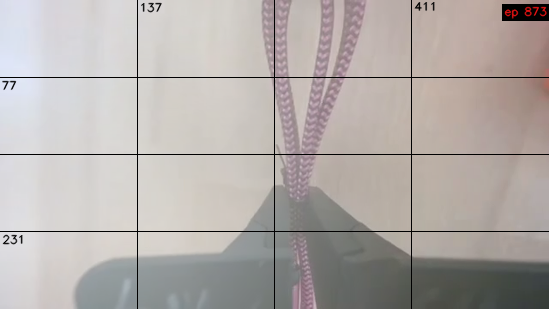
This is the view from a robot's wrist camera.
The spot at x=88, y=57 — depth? 0.115 meters
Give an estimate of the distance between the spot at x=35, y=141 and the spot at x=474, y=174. 0.196 meters
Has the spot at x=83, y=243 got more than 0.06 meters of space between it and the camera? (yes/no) yes
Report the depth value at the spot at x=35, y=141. 0.123 meters
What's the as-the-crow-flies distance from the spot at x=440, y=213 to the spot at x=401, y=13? 0.088 meters
